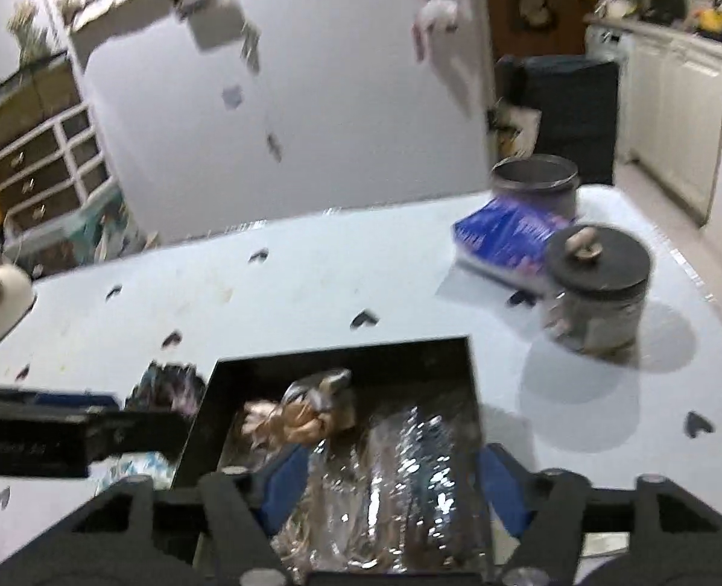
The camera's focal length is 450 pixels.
- deeper object, the surface at (x=339, y=500) vs the surface at (x=246, y=151): The surface at (x=246, y=151).
- the surface at (x=261, y=242) vs the surface at (x=58, y=89) nearer camera: The surface at (x=261, y=242).
- camera-nearest of the surface at (x=320, y=148) and the surface at (x=329, y=562): The surface at (x=329, y=562).
